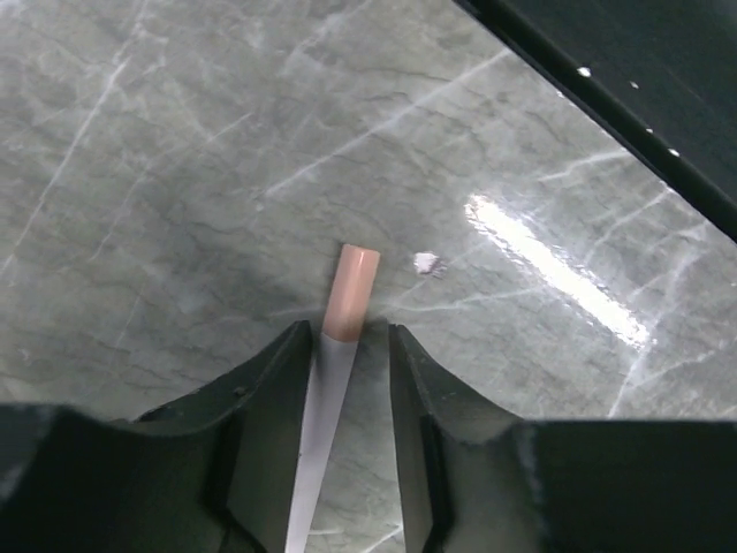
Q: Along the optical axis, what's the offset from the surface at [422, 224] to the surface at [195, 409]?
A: -0.075 m
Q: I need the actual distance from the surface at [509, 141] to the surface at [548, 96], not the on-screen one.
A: 0.020 m
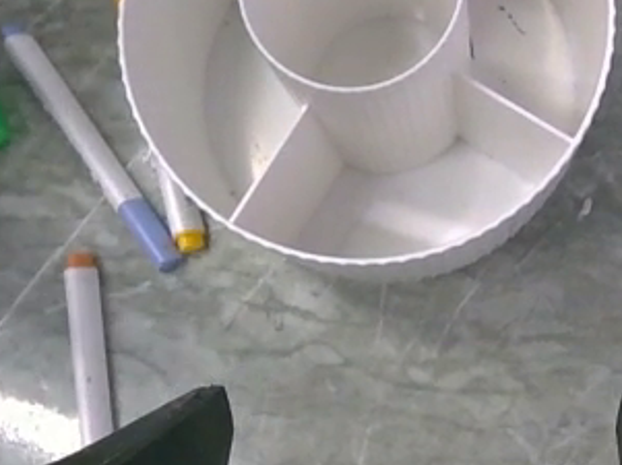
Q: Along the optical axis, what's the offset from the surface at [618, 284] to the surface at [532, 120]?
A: -0.082 m
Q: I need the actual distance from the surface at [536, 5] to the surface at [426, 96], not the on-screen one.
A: 0.098 m
